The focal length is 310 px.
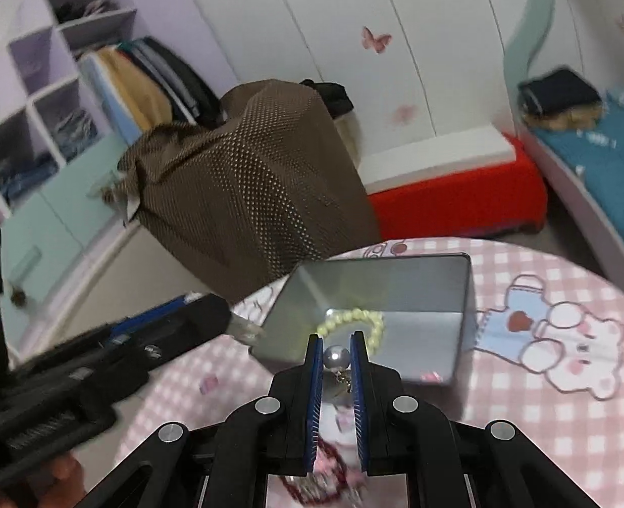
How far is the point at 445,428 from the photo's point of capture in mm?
64

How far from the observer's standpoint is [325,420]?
0.720 ft

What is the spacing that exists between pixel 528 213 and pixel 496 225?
0.495ft

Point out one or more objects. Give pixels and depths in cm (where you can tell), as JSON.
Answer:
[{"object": "pale yellow bead bracelet", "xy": [355, 322]}, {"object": "round table", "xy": [592, 415]}, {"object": "pearl earring", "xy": [337, 357], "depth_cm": 12.0}]

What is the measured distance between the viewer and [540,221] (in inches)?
40.68

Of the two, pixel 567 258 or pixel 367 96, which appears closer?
pixel 567 258

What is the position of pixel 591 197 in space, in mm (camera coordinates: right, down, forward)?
(763, -171, 593)

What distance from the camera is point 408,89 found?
117.2cm

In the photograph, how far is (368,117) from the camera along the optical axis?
4.283 feet

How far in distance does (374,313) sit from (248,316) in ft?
0.524

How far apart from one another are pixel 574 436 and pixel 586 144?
1.076 metres

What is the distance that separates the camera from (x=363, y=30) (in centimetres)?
104.0

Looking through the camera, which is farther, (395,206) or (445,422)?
(395,206)

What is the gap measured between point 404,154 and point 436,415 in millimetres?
1324

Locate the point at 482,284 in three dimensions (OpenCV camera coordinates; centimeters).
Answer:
(14.9, 2.5, 24.3)

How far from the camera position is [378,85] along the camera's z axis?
1196 mm

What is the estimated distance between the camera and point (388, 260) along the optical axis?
22.4 centimetres

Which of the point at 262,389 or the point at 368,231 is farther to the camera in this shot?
the point at 368,231
